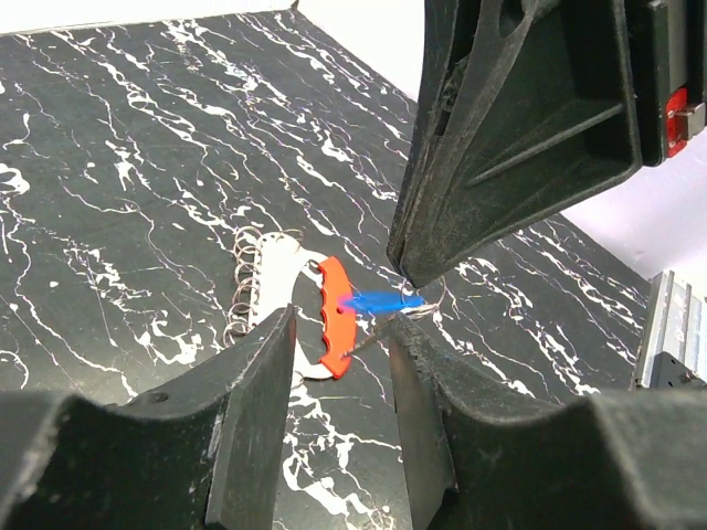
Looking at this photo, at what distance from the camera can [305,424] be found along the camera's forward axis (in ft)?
0.988

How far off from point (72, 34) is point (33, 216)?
27.2 cm

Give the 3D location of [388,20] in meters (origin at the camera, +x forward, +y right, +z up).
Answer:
(0.696, 0.069, 0.401)

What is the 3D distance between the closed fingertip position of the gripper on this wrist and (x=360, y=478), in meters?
0.189

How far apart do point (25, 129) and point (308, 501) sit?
1.248 feet

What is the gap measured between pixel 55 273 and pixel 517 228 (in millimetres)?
306

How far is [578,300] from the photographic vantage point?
1.676 feet

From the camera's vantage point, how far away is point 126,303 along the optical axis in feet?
1.009

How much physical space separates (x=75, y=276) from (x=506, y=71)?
31.0 cm

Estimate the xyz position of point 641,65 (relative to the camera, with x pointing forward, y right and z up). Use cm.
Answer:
(11.5, 7.9, 5.4)

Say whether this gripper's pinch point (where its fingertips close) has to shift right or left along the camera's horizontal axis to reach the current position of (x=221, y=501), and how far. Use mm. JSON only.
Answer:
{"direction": "left", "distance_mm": 18}

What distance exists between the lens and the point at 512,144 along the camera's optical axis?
0.132 m

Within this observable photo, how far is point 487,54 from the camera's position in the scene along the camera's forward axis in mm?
113

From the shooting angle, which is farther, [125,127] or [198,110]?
[198,110]

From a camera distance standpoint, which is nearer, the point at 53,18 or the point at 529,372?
the point at 529,372

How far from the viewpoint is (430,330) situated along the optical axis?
396mm

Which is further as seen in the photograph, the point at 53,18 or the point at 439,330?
the point at 53,18

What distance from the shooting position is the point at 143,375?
28.1 centimetres

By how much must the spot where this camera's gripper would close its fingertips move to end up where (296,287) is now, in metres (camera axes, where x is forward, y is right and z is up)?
(0.221, -0.040, 0.002)

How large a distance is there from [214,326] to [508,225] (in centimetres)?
24.2

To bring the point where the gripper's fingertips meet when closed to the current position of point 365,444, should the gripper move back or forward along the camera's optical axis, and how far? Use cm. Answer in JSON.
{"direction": "forward", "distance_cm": 15.9}

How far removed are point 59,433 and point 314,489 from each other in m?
0.275

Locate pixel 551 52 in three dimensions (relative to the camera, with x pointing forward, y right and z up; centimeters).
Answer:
(12.1, 5.8, 6.1)

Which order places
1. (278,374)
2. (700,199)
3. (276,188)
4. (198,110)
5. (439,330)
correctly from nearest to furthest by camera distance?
(278,374) → (439,330) → (276,188) → (198,110) → (700,199)

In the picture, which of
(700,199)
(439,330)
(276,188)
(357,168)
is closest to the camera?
(439,330)

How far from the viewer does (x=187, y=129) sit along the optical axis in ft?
1.458

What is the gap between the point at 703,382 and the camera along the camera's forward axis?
49.0 cm
